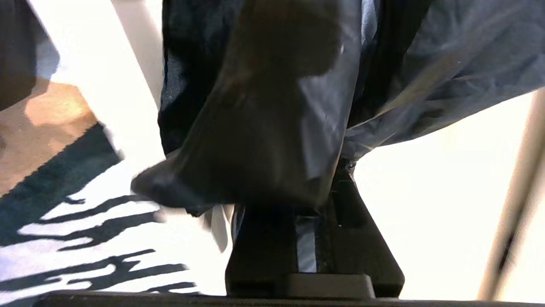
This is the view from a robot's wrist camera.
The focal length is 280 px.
the surface at (x=109, y=249) or the surface at (x=64, y=125) nearer to camera
=> the surface at (x=64, y=125)
Say the depth of the surface at (x=81, y=154).
=> approximately 0.570 m
Which is more close to camera, the surface at (x=49, y=141) or the surface at (x=40, y=274)?
=> the surface at (x=49, y=141)
Find the distance between the surface at (x=40, y=274) and the surface at (x=63, y=244).
=> approximately 0.156 m
what is distance of the surface at (x=63, y=244) to the camera
=> approximately 0.698 m
depth from camera for the surface at (x=141, y=263)
=> approximately 0.746 m
